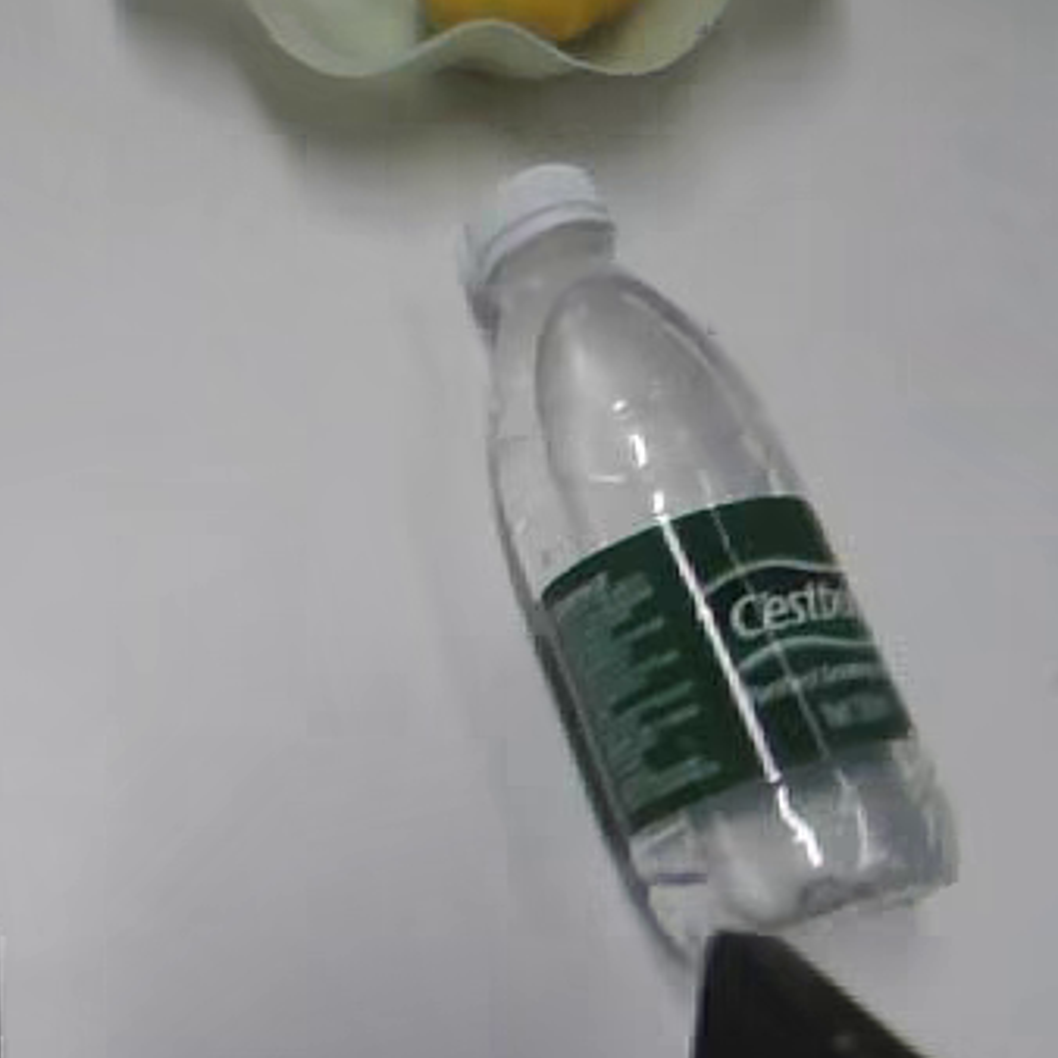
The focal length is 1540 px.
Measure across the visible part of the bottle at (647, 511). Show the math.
Physical span ≈ 17.1 cm
Edges: (510, 181), (816, 915)
Span in pixels = √((816 − 510)² + (915 − 181)²) = 795 px
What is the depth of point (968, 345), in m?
0.381
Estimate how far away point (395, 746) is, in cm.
33.6
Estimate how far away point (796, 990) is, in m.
0.105
